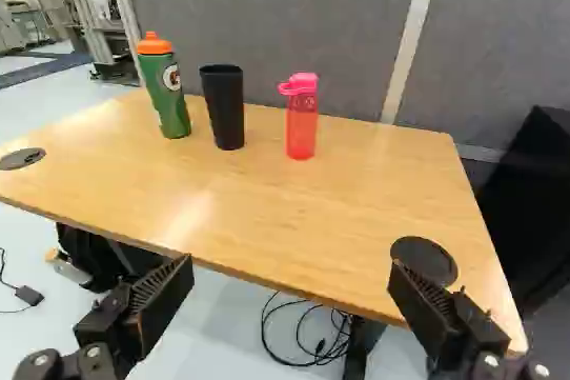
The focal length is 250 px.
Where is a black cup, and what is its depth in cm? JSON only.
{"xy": [222, 106], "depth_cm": 53.3}
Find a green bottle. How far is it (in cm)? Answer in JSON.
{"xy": [164, 88], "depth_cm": 56.4}
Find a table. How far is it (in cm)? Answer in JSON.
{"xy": [261, 197], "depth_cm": 47.8}
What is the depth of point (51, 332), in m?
0.94
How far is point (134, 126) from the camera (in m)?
0.69
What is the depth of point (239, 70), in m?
0.54
